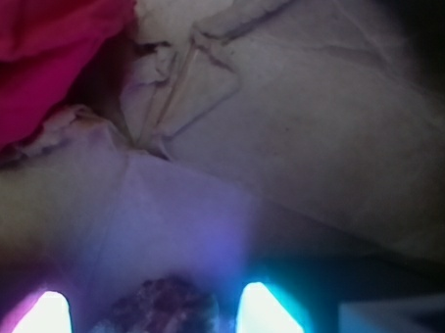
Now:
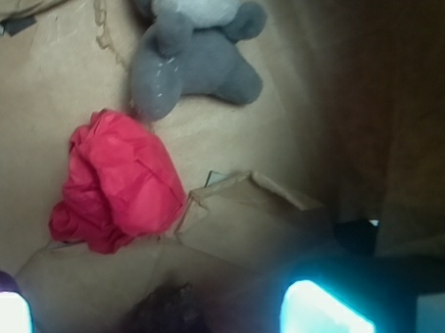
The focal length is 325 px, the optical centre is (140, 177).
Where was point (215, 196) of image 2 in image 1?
[256, 34]
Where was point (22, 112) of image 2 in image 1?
out of view
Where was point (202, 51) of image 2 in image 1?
out of view
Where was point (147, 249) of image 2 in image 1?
[92, 171]
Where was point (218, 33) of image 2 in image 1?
out of view
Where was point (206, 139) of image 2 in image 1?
out of view
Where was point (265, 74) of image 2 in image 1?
out of view
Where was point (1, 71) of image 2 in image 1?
out of view
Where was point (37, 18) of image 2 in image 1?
out of view
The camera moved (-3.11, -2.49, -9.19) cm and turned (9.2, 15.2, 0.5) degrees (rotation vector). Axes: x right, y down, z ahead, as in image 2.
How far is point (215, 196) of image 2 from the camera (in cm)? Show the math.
Match in image 1: (256, 34)
Lens distortion: small
Corrected for the turn = (256, 34) rotated by (-9.2, -15.2, -0.5) degrees = (161, 98)
Shift in y = 98 - 196 = -98 px
Pixels from centre = 98 - 177 = -79 px
Depth = (focal length * move down - pixels from centre * move ahead) / shift = (325 * (-2.49) - (-79) * (-9.19)) / (-98) = (-809.25 - 726.01) / (-98) = -1535.26 / (-98) = 15.7 cm
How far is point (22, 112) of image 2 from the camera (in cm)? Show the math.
Match in image 1: out of view, so can't triangulate
Depth: about 14.4 cm
